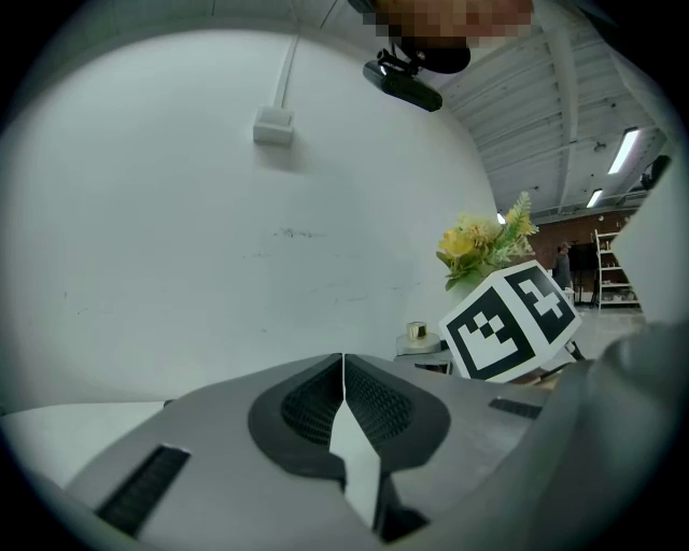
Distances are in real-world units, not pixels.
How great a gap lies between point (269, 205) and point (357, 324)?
33.3cm

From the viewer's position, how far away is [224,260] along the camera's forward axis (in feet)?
0.855

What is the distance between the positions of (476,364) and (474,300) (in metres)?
0.050

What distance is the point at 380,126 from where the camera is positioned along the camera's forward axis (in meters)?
0.473

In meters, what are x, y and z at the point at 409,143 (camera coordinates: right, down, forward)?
(0.275, -0.557, 0.549)

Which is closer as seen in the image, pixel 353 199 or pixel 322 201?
pixel 322 201

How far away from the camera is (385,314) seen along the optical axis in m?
0.429

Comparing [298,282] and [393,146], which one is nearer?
[298,282]

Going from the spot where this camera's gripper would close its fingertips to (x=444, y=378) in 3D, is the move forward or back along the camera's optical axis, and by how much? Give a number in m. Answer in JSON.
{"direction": "back", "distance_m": 0.047}

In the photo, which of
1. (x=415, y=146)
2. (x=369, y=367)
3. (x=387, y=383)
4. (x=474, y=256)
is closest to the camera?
(x=387, y=383)

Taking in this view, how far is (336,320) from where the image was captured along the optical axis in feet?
1.176

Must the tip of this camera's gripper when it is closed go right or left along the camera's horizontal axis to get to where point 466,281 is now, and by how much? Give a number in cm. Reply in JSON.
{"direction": "right", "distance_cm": 18.3}

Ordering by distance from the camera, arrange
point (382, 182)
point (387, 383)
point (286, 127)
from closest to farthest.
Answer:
1. point (387, 383)
2. point (286, 127)
3. point (382, 182)

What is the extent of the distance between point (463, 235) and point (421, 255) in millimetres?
300

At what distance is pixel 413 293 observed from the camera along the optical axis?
491 mm

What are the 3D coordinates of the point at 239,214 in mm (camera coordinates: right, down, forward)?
(-203, -119, 274)

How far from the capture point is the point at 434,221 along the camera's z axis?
57.9 cm

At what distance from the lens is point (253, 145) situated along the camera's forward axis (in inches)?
11.08

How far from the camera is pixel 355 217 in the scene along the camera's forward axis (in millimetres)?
399

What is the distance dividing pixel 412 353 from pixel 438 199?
675mm

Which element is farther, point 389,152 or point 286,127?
point 389,152

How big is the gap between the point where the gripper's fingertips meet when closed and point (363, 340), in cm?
30.2

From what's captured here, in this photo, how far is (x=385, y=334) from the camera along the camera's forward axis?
1.396 ft

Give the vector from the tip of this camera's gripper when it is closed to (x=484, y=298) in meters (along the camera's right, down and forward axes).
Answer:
(0.096, -0.036, -0.012)

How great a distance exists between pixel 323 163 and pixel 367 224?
0.195m

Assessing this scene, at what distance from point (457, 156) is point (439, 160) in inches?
14.32

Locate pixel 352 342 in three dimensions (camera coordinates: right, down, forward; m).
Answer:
(0.020, 0.161, 0.374)
